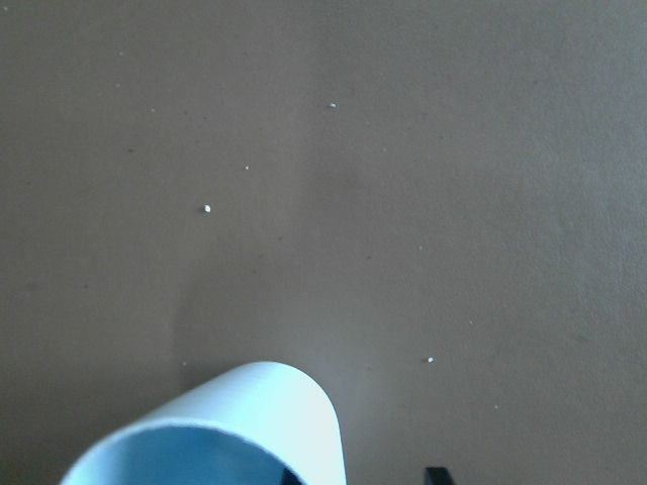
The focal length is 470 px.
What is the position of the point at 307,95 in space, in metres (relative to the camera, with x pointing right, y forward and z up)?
(-0.007, 0.185, 0.058)

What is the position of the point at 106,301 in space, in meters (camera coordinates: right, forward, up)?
(-0.092, 0.197, -0.026)

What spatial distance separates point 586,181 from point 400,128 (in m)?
0.07

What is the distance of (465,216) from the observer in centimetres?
18.1

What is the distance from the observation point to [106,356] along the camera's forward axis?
7.80 inches

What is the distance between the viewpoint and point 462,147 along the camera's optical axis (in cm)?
18.0

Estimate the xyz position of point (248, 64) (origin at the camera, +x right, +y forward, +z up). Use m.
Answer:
(-0.031, 0.187, 0.071)

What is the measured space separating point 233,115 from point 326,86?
0.04 meters

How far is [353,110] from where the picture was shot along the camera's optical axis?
0.603ft

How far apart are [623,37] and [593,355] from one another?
0.392ft

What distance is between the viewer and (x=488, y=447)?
7.21 inches

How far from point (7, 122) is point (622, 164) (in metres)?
0.25

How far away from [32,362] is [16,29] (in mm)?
142

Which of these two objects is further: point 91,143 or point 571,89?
point 91,143

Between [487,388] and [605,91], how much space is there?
12.1cm

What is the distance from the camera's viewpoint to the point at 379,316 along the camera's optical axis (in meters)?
0.19

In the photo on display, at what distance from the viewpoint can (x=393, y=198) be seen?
0.18 m

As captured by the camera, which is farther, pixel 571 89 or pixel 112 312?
pixel 112 312

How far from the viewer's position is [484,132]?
0.18m

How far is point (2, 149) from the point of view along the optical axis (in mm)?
200
